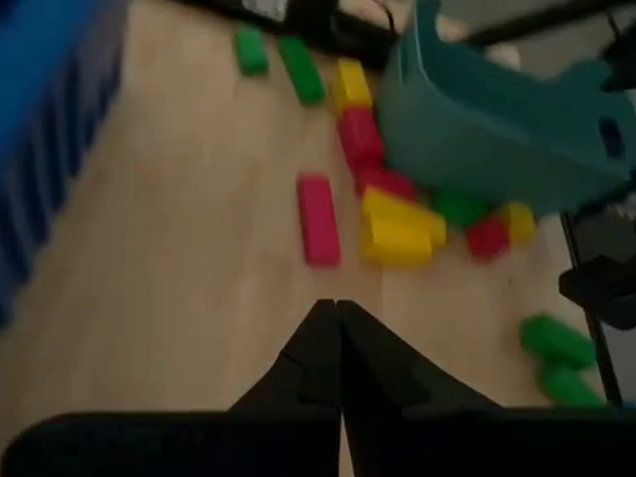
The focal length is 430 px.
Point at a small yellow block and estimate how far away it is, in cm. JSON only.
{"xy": [350, 86], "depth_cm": 47.6}
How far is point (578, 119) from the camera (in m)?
0.514
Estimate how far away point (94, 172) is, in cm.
36.1
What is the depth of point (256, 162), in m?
0.422
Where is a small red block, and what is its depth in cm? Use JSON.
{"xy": [488, 239], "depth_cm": 44.5}
